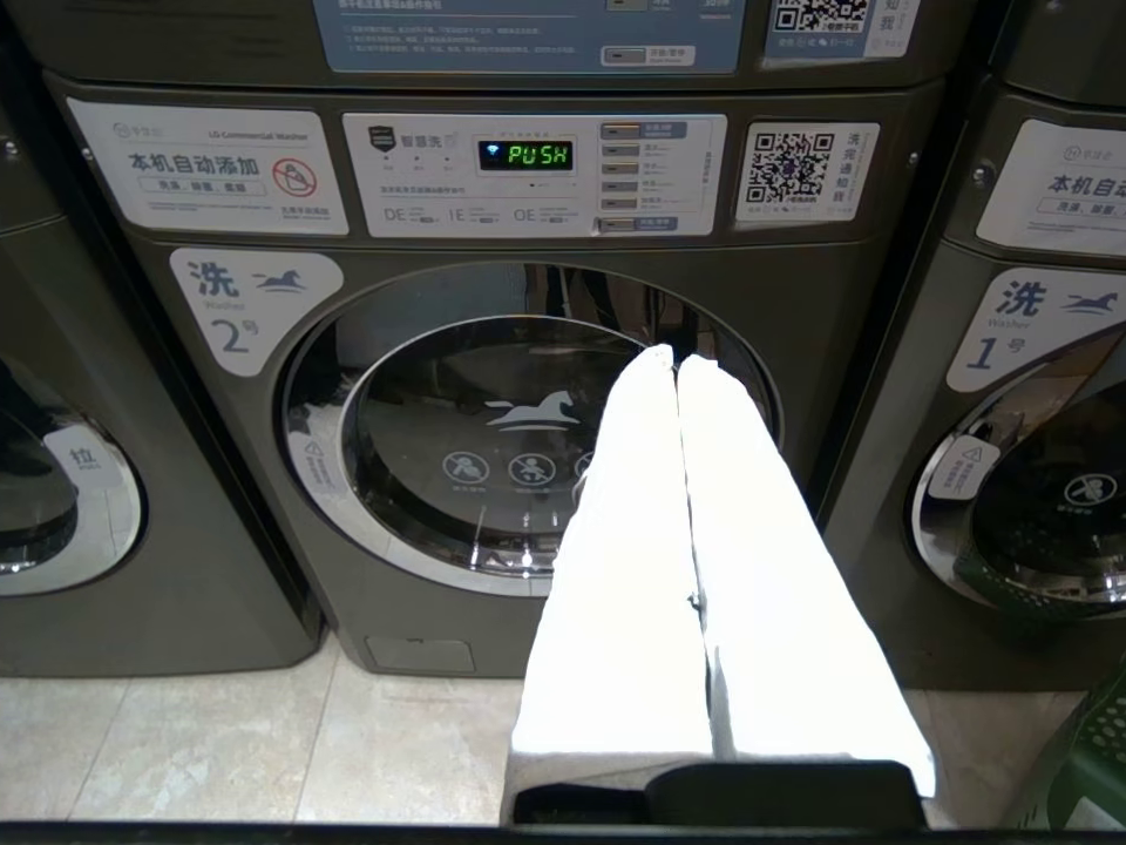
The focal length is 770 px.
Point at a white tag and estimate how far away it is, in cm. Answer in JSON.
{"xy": [210, 168], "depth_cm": 57.8}
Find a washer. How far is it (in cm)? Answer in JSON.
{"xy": [65, 555], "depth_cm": 95.8}
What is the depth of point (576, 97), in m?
0.540
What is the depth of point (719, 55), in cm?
52.4
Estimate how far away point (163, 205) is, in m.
0.604
